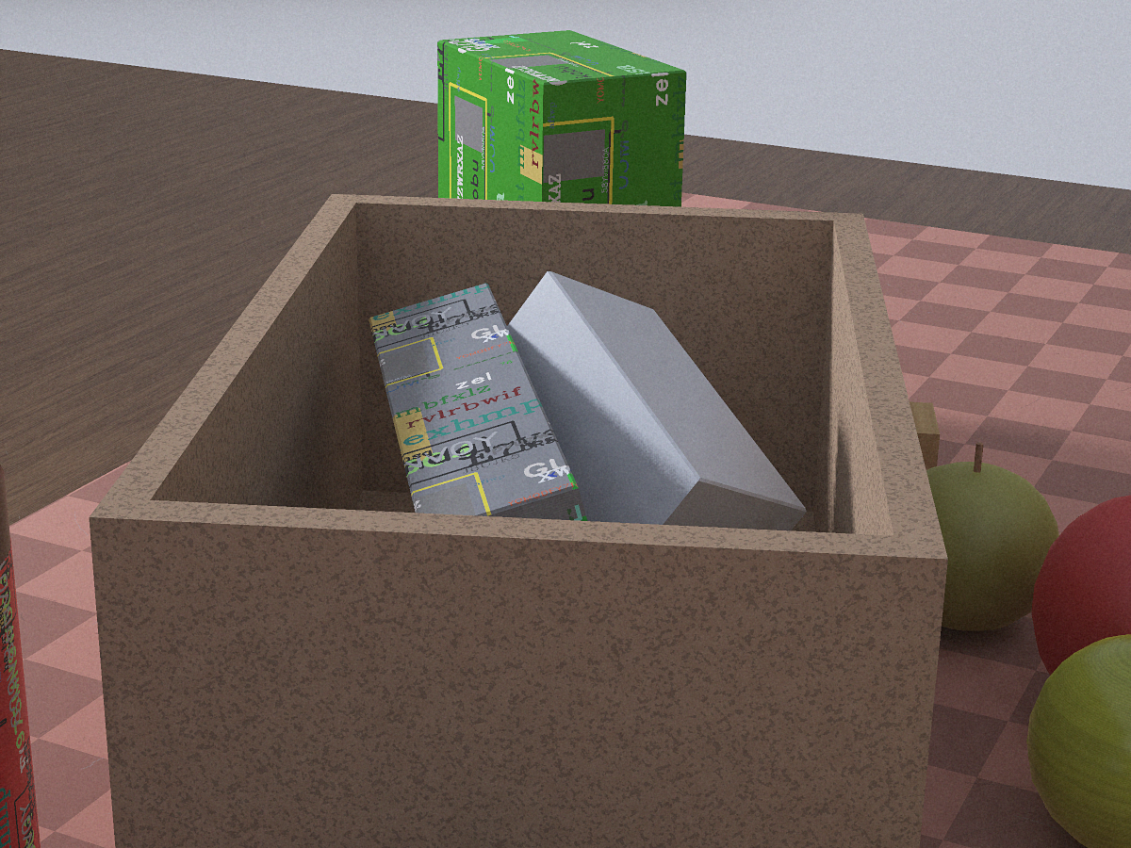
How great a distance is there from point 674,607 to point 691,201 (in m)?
0.77

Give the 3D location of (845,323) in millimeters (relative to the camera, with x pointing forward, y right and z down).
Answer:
(629, 91, -33)

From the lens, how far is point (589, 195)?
2.534 feet

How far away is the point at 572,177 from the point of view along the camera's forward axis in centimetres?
76.6

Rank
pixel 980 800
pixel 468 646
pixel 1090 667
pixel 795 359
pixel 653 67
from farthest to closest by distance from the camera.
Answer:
pixel 653 67 > pixel 795 359 > pixel 980 800 > pixel 1090 667 > pixel 468 646

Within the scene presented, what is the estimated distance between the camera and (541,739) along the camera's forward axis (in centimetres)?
46.7

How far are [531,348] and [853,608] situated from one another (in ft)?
0.68

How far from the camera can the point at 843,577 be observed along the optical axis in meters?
0.45

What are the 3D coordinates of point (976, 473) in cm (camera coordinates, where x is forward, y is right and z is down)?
(65.5, 13.9, 1.7)

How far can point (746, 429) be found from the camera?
29.25 inches

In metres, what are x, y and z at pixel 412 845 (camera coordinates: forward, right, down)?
(0.481, -0.038, 0.105)

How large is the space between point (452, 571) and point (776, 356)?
0.30m

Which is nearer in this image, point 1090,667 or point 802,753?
point 802,753

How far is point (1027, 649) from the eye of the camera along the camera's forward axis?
25.85 inches

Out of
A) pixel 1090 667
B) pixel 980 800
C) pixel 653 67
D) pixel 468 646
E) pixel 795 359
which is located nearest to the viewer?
pixel 468 646

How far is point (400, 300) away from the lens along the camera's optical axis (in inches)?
28.93

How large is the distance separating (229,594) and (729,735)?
0.12m

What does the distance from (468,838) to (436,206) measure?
11.96 inches

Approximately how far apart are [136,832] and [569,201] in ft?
1.18

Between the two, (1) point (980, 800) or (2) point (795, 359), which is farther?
(2) point (795, 359)

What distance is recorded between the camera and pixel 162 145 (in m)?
5.15

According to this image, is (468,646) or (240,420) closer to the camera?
(468,646)

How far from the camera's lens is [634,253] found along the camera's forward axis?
2.365 feet
